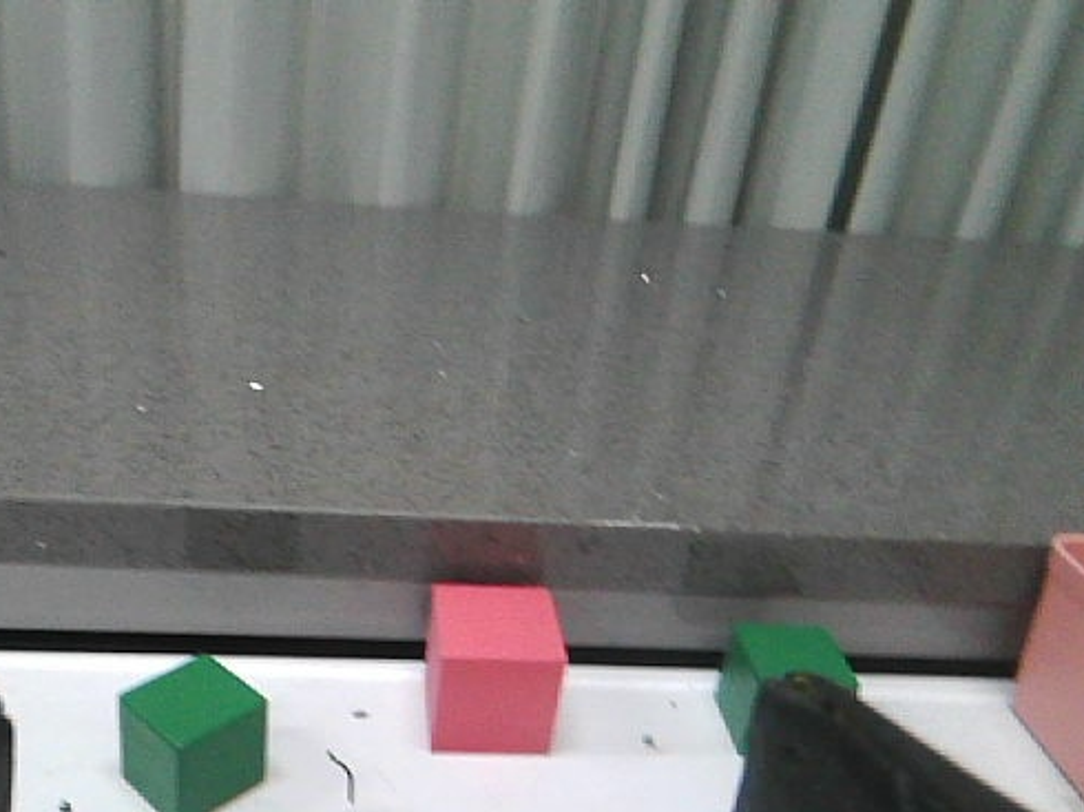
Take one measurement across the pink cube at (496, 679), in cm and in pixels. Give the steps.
True size ≈ 7.9 cm
Edge pixels: (496, 587), (496, 751)
Size in pixels = 751 - 587 = 164 px
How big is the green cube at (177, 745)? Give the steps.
True size ≈ 7.4 cm
Edge pixels: (125, 778), (261, 695)
Size in pixels = sqrt((261 - 125)^2 + (778 - 695)^2) = 159 px
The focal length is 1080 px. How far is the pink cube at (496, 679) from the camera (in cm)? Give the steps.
Depth = focal length * true size / size in pixels = 1080 * 7.9 / 164 = 52.0 cm
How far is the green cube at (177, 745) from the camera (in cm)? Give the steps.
Depth = focal length * true size / size in pixels = 1080 * 7.4 / 159 = 50.3 cm
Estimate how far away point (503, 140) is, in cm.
105.9
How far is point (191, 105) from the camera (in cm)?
103.0
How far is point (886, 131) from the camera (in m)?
1.05
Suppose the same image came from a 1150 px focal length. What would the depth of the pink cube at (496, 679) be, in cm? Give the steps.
Depth = focal length * true size / size in pixels = 1150 * 7.9 / 164 = 55.4 cm
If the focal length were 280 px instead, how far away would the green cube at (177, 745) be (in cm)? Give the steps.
Depth = focal length * true size / size in pixels = 280 * 7.4 / 159 = 13.0 cm
